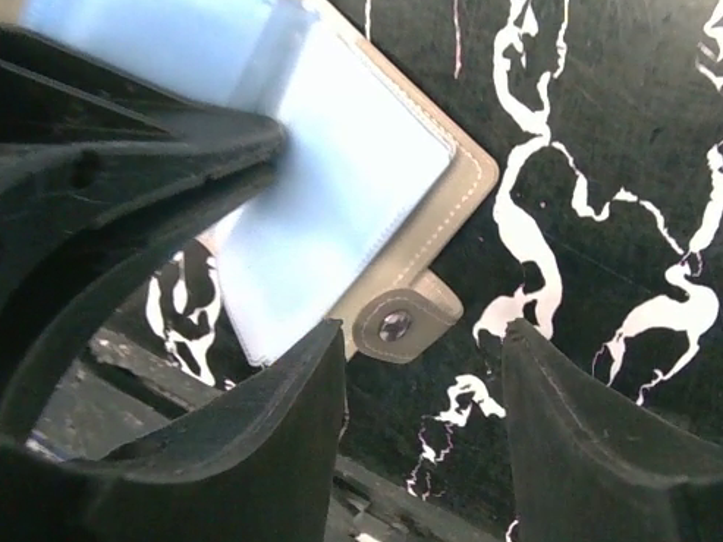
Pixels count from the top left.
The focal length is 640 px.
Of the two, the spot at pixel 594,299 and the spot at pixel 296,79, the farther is the spot at pixel 296,79.
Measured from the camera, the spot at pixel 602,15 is 14.7cm away.
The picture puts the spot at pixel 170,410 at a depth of 30.2cm.
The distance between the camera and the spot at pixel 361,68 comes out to 18.3cm.
